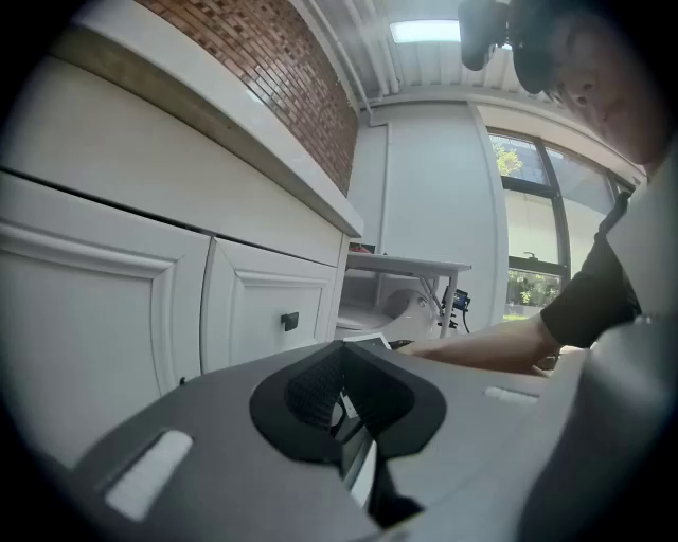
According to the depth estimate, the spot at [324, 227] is 0.33 m from the camera.
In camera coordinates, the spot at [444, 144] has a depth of 1.11 m.
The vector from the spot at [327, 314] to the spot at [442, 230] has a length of 1.15 m.
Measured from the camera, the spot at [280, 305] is 0.25 m away.
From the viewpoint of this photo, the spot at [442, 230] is 1.09 m away.
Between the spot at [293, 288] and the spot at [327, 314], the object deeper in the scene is the spot at [327, 314].
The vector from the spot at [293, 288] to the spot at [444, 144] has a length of 1.82 m.
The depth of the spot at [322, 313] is 0.36 m.
